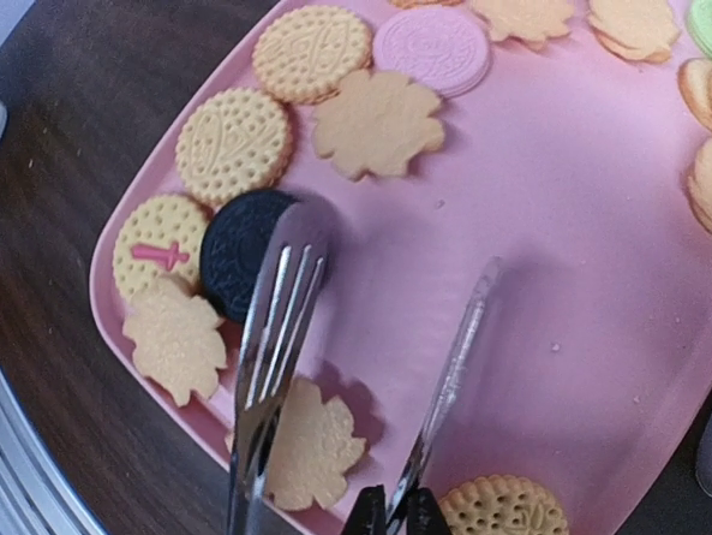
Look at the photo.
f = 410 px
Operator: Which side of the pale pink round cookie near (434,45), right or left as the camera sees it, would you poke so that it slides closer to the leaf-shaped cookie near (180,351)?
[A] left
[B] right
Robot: [B] right
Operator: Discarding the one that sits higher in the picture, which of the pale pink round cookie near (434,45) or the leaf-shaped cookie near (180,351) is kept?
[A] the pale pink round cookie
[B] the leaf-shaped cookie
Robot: [B] the leaf-shaped cookie
